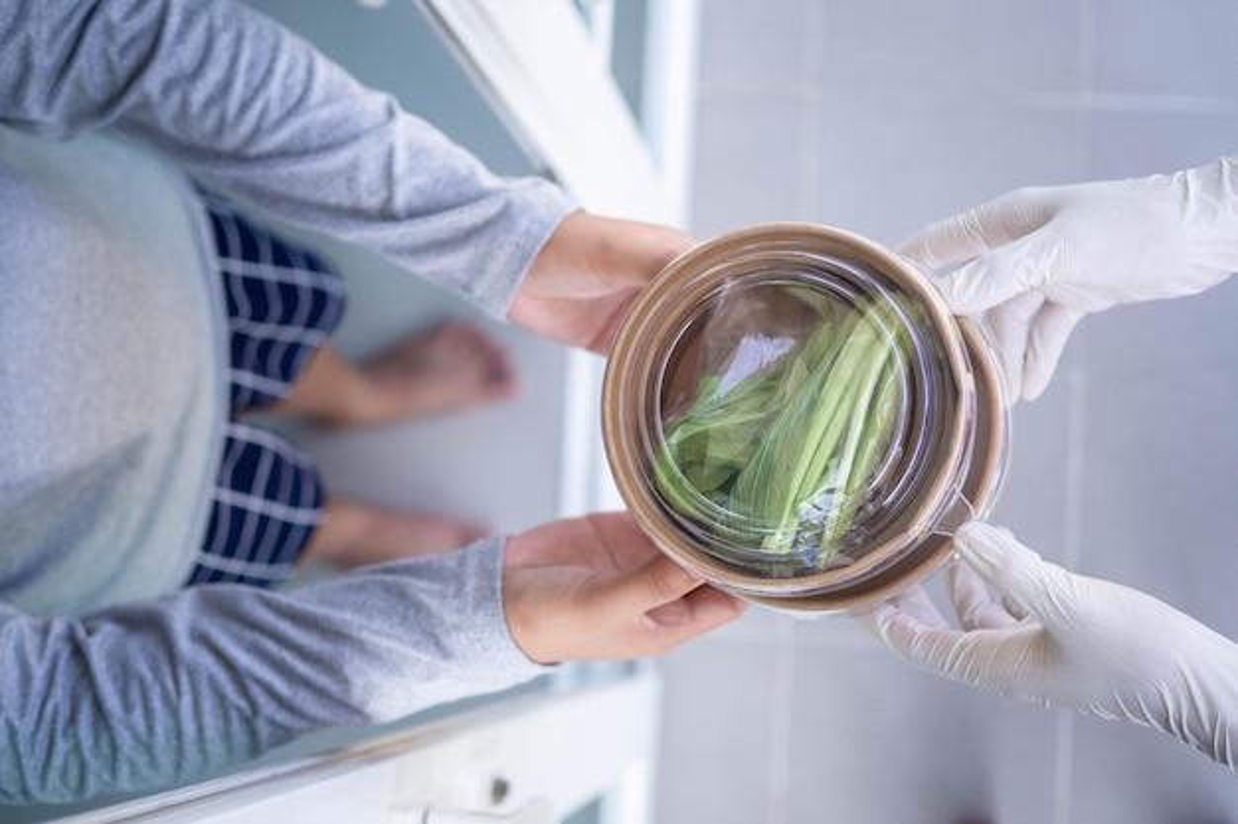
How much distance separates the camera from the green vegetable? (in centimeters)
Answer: 61.5 cm
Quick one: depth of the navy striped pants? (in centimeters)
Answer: 104.3 cm
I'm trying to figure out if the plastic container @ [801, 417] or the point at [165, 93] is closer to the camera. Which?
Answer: the plastic container @ [801, 417]
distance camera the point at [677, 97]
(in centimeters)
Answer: 127.6 cm
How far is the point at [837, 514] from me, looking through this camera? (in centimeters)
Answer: 61.5 cm
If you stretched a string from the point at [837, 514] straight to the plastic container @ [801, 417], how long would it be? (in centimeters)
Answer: 4.2 cm
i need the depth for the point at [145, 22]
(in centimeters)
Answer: 73.6 cm
